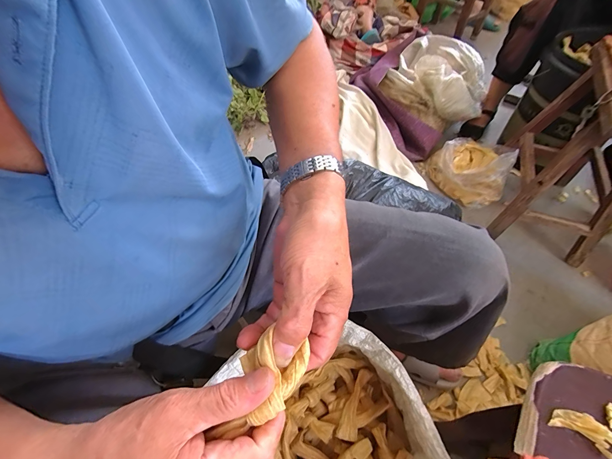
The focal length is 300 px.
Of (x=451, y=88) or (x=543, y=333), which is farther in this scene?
(x=451, y=88)

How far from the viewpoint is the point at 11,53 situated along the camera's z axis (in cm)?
12.7

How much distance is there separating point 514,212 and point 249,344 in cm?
90.0

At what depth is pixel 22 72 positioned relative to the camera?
132 mm

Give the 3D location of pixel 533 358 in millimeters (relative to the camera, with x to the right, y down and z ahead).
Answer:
(538, 305, 707)

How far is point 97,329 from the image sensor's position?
0.794 feet

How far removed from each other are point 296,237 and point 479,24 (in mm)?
2165

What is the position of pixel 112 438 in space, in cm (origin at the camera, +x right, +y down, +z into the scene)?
(-10.9, 11.8, 16.9)

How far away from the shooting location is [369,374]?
0.447 meters

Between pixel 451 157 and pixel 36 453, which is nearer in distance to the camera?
pixel 36 453

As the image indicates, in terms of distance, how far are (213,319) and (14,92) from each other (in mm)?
258

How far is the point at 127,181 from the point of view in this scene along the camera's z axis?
0.201 meters

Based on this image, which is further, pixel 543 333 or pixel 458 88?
pixel 458 88

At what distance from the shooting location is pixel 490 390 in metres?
0.673

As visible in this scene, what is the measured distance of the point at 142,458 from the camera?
0.161 meters

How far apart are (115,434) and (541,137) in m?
1.304

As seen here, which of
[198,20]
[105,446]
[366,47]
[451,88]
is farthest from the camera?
[366,47]

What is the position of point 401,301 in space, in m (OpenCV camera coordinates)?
(0.112, 0.085, 0.352)

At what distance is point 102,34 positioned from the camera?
153 millimetres

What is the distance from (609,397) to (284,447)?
0.356 meters

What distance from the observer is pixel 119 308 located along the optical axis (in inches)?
9.46

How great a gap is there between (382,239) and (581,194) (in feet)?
3.716

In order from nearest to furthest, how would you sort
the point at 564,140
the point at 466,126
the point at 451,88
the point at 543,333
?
1. the point at 543,333
2. the point at 564,140
3. the point at 451,88
4. the point at 466,126
